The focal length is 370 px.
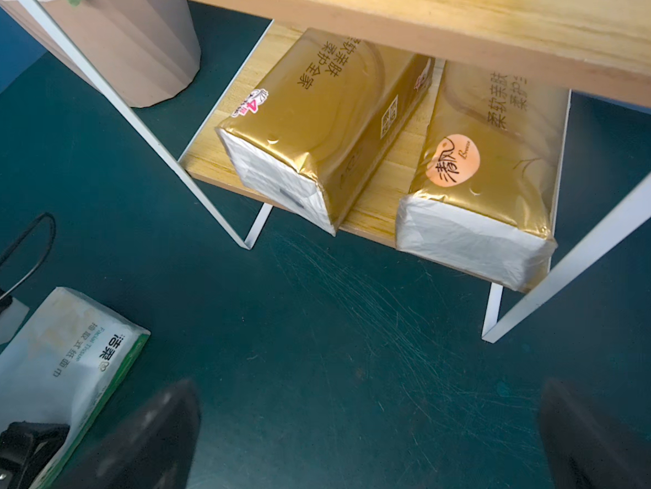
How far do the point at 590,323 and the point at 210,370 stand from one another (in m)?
0.40

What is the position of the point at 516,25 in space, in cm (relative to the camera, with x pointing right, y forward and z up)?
(5.8, 10.2, 6.2)

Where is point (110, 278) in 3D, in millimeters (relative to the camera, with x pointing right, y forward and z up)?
(-246, 465, -34)

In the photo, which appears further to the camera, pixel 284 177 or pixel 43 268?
pixel 43 268

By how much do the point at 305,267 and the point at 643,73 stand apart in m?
0.37

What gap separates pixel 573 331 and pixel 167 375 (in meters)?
0.42

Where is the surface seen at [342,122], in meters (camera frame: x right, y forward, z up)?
(0.011, 0.217, 0.069)

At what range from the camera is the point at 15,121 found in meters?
0.58

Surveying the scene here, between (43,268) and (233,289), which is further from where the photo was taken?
(43,268)

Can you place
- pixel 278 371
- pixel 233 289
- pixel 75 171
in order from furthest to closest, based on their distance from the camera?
pixel 75 171 → pixel 233 289 → pixel 278 371

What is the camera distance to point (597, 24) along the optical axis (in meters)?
0.10

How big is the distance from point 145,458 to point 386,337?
1.103 ft

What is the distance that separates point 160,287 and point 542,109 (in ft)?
1.38

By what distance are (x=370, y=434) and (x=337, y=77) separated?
0.996ft

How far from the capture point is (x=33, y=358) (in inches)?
15.21

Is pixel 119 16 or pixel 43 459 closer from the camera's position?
pixel 43 459

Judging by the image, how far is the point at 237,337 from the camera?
0.42 meters

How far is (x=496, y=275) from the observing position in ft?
0.75

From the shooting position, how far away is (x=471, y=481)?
34.5cm

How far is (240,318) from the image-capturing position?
1.404 feet

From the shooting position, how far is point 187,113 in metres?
0.55

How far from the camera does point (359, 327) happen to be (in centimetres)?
40.7

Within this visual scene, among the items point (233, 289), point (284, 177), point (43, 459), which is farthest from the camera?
point (233, 289)
